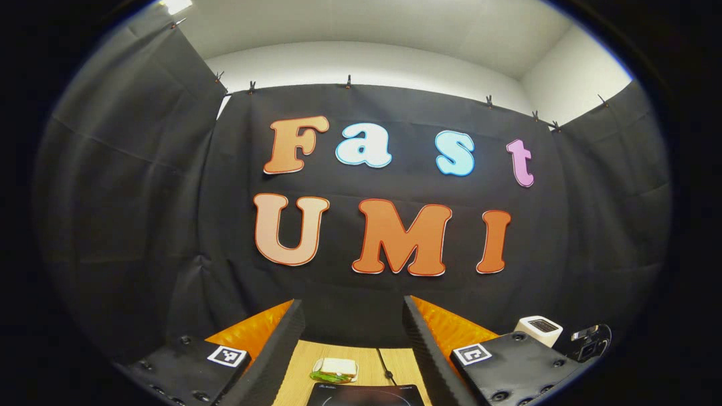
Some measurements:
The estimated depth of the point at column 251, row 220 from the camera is 26.6 in.
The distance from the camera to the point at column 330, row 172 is 26.9 in.
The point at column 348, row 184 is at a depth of 26.8 in.
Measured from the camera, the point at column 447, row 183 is 26.5 in away.
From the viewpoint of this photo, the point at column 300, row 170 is 27.0 in away.
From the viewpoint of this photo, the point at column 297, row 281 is 25.5 in away.
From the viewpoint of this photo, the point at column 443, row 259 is 25.5 in away.
